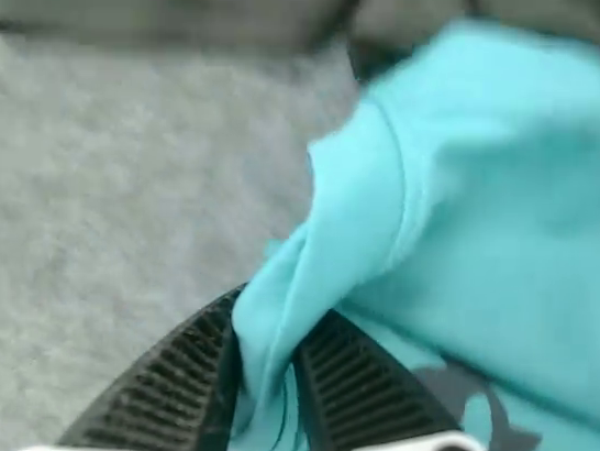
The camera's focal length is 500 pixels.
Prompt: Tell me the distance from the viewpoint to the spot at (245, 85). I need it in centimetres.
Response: 15.7 cm

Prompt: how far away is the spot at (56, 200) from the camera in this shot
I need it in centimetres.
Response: 15.5 cm

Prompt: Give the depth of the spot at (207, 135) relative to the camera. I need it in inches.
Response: 6.2 in

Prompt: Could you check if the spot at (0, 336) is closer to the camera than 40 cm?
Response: yep

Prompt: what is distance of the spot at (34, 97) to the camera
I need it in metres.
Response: 0.155 m

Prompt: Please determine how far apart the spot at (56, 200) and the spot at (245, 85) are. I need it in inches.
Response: 2.7 in

